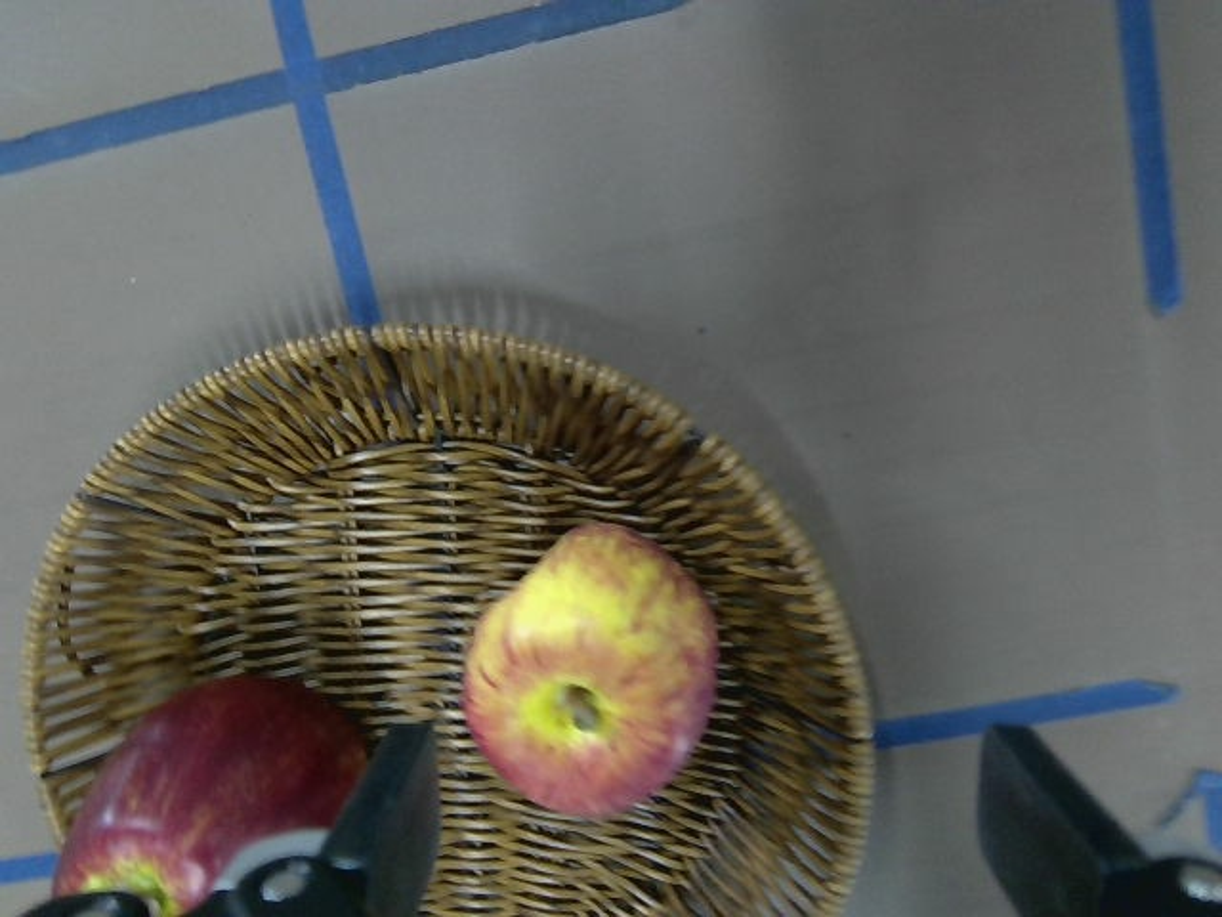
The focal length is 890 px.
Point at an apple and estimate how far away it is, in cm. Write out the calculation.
Location: (592, 667)
Endpoints: (498, 774), (694, 583)
Apparent size = √((694 − 498)² + (774 − 583)²) = 274 px
Physical size ≈ 7.0 cm
Depth = focal length × physical size ÷ apparent size = 890 × 7.0 ÷ 274 = 22.7 cm
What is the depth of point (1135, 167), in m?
0.26
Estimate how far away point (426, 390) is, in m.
0.26
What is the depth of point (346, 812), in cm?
11.9
